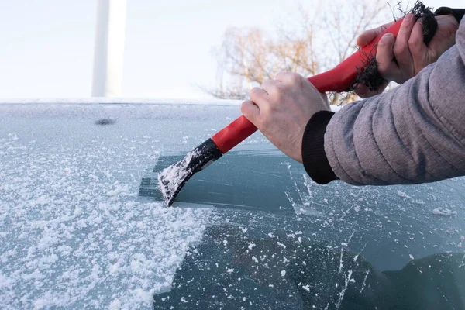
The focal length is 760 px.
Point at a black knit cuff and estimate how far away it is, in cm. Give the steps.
Pixel: (317, 149)
Edges: (316, 112), (318, 183)
Span in the image = sqrt((318 - 316)^2 + (183 - 112)^2) = 71 px
Actual span ≈ 8.8 cm
Distance = focal length * actual span / span in the image = 760 * 8.8 / 71 = 94.2 cm
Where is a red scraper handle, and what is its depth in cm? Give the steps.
Pixel: (318, 80)
Edges: (216, 146), (402, 18)
Span in the image = sqrt((402 - 216)^2 + (146 - 18)^2) = 226 px
Actual span ≈ 33.3 cm
Distance = focal length * actual span / span in the image = 760 * 33.3 / 226 = 112.0 cm
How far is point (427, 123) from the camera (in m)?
0.850
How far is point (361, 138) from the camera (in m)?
0.896
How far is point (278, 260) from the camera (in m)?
0.962
